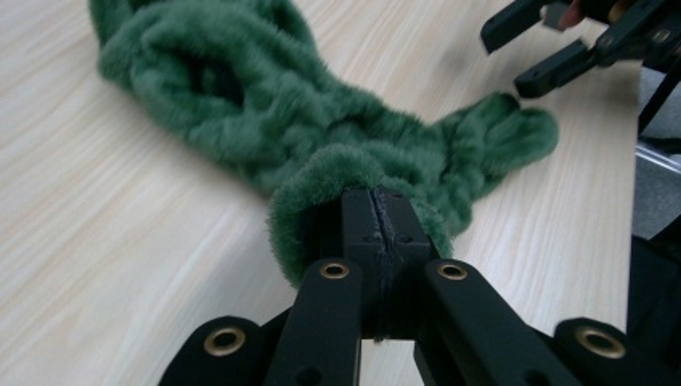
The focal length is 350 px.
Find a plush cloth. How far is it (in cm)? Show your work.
Position in the image: (216, 61)
Endpoints: (100, 59), (470, 219)
Size in pixels = √((470 − 100)² + (219 − 59)²) = 403 px
Real size ≈ 23.1 cm
Depth = focal length × real size / size in pixels = 350 × 23.1 / 403 = 20.1 cm
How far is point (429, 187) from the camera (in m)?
0.19
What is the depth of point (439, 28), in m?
0.31
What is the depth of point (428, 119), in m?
0.25
